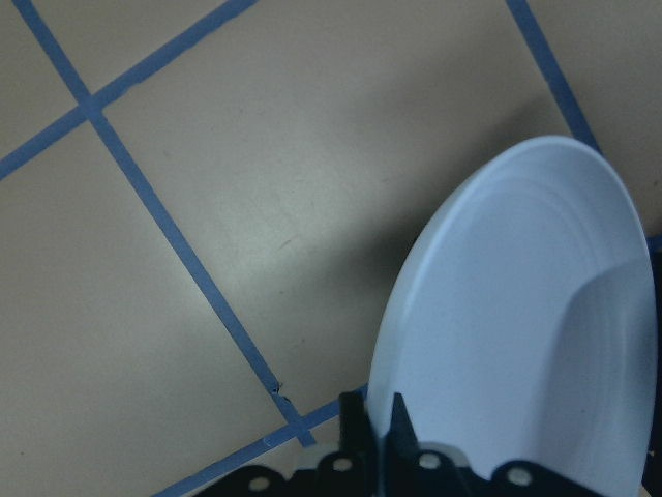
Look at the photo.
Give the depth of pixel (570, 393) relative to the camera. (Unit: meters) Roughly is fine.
0.25 meters
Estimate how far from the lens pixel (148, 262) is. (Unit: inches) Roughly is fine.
12 inches
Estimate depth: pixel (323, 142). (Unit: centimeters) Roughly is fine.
28 centimeters
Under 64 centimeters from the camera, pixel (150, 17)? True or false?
True
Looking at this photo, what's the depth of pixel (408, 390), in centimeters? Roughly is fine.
19 centimeters
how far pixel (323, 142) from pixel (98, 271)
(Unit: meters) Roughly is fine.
0.16 meters
